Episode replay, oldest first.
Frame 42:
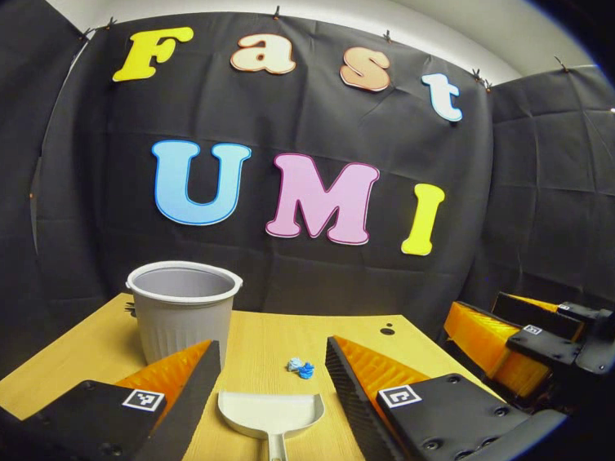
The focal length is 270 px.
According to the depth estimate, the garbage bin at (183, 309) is 39 centimetres from the camera.
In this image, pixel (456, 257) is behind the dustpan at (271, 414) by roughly 66 centimetres.
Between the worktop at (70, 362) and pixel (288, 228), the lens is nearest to the worktop at (70, 362).
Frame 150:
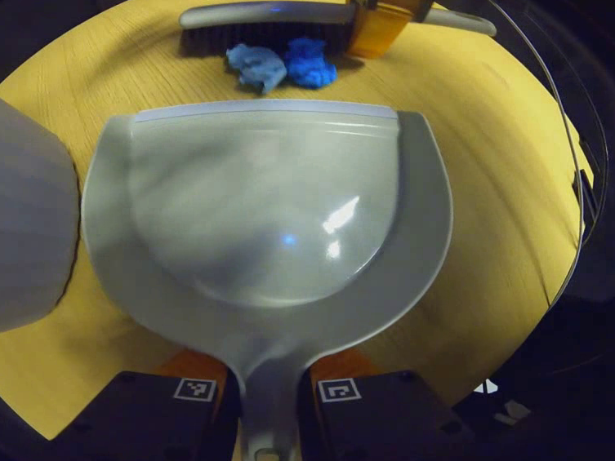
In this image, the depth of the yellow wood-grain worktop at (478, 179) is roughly 19 centimetres.
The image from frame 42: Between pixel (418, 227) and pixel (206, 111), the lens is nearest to pixel (206, 111).
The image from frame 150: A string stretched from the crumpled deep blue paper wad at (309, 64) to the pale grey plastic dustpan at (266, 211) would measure 13 centimetres.
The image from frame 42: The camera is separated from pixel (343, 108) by 90 centimetres.
